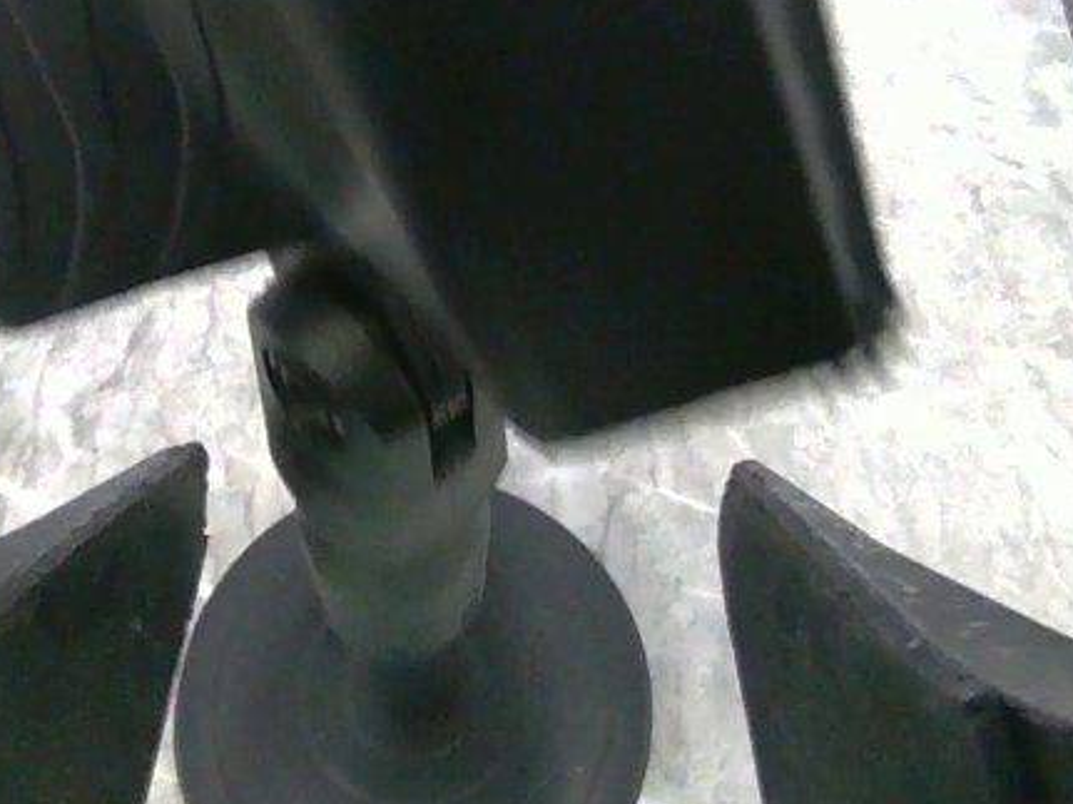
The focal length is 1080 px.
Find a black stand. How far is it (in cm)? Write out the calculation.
Pixel: (417, 693)
Endpoints: (223, 581), (646, 662)
Apparent size = √((646 - 223)² + (662 - 581)²) = 431 px
True size ≈ 10.3 cm
Depth = focal length × true size / apparent size = 1080 × 10.3 / 431 = 25.8 cm
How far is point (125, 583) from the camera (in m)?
0.119
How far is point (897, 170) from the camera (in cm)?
34.0
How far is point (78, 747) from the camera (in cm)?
10.7
